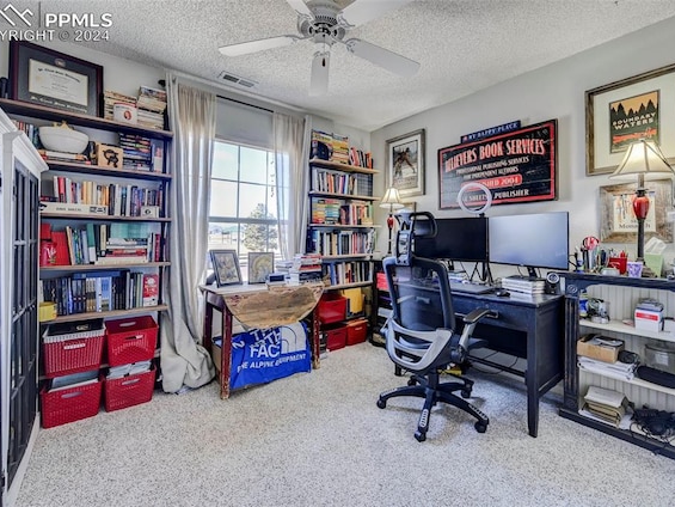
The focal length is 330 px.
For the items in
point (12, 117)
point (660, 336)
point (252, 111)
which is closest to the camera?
point (660, 336)

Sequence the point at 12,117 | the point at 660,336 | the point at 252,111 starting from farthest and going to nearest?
the point at 252,111 → the point at 12,117 → the point at 660,336

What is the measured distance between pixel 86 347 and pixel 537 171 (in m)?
3.46

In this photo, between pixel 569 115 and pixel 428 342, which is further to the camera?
pixel 569 115

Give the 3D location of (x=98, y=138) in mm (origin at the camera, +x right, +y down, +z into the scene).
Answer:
(-1777, -859, 2494)

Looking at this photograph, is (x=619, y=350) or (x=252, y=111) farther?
(x=252, y=111)

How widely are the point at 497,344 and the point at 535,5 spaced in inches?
91.0

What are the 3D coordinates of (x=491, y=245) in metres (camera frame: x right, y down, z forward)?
(1.23, -0.06, 2.59)

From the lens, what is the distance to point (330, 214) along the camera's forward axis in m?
3.58

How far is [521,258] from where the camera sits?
7.78 ft

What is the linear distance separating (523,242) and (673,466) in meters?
1.41

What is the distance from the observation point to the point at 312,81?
2022mm

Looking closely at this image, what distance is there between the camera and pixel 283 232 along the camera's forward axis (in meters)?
3.32

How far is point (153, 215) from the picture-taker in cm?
253

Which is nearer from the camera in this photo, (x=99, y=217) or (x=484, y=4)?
(x=484, y=4)

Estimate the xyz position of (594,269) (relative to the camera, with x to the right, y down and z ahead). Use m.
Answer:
(1.61, 0.10, 2.02)

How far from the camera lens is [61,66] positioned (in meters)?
2.28

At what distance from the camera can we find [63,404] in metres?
2.08

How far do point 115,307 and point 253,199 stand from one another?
4.83ft

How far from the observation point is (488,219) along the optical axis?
103 inches

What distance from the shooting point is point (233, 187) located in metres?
3.13

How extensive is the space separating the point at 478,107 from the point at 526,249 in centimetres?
142

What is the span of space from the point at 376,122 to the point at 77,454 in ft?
12.4
